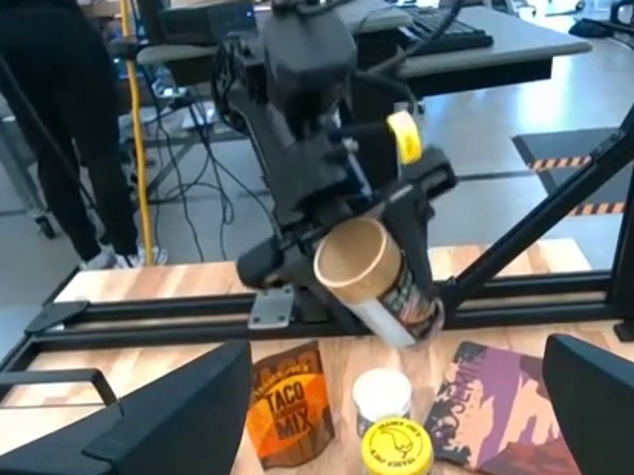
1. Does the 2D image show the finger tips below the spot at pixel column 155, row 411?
no
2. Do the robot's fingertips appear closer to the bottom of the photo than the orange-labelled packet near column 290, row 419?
no
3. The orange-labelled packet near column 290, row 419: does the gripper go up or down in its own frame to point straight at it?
down
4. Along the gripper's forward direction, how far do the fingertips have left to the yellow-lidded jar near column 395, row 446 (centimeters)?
18 centimeters
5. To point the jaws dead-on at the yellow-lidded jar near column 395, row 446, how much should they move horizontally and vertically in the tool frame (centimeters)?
right 1 centimeter; down 17 centimeters
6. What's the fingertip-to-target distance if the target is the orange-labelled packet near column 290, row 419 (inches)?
14 inches
